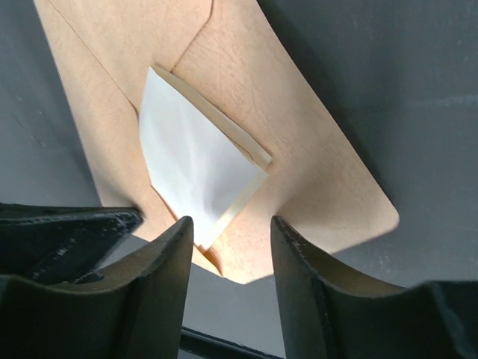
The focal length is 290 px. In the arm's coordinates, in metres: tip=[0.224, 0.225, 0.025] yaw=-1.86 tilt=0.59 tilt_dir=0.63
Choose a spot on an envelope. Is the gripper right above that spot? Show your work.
Envelope: at (219, 46)
Where the gripper would land: (243, 208)
Error right in the picture ≈ -0.012 m
Error up in the picture ≈ 0.080 m
Picture right, in the arm's axes = (cos(yaw), sin(yaw)) = (cos(-1.86), sin(-1.86)) = (-0.285, -0.958)
Picture up, in the arm's axes = (-sin(yaw), cos(yaw)) = (0.958, -0.285)
Move = error right × picture right + error up × picture up = -0.012 × (-0.285, -0.958) + 0.080 × (0.958, -0.285) = (0.080, -0.011) m
Goal = tip + move = (0.224, 0.225) + (0.080, -0.011) = (0.304, 0.214) m
Length of the move = √(0.080² + (-0.011)²) = 0.081 m
Lined up (within 0.02 m)? 0.081 ≥ 0.02, so no
